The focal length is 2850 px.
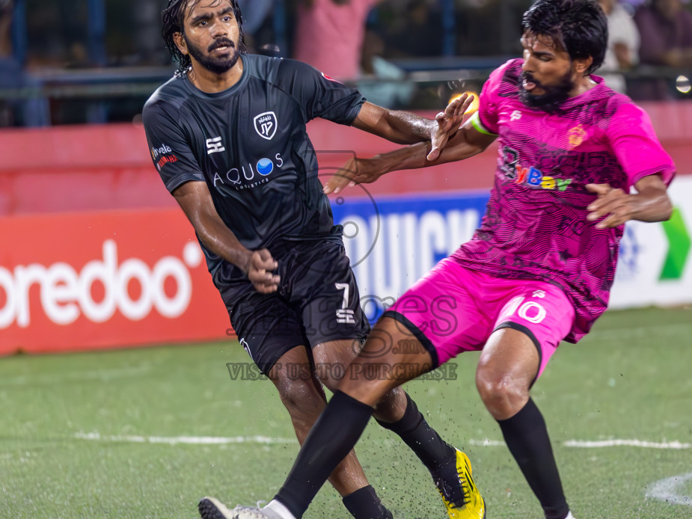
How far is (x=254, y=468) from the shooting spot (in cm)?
1301

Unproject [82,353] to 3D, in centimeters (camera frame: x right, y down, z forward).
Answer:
(-190, 68, 2050)

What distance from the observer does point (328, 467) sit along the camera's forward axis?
29.2ft

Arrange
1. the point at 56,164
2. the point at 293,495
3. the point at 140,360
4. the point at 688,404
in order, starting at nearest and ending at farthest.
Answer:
1. the point at 293,495
2. the point at 688,404
3. the point at 140,360
4. the point at 56,164

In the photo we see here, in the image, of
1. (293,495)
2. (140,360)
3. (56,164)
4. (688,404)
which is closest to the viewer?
(293,495)

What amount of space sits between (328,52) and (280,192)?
16.0 meters

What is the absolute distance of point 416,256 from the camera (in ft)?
71.5

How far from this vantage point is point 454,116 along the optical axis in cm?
968

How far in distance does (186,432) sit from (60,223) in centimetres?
584

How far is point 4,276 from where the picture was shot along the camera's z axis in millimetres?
20231

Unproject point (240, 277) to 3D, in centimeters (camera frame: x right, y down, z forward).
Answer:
(-36, 6, 973)

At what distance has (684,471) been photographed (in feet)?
40.0

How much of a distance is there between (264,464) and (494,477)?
4.28 feet

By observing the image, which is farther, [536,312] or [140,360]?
[140,360]

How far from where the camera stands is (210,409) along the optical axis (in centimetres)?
1622

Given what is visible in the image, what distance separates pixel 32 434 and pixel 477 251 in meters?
5.92

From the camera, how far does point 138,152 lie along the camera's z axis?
24.6 metres

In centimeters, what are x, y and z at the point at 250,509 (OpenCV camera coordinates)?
(-29, 75, 858)

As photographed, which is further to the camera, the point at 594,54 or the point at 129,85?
the point at 129,85

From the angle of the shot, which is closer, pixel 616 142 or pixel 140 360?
pixel 616 142

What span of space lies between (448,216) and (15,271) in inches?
144

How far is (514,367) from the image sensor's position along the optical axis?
8.73 meters

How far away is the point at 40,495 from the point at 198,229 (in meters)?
3.10
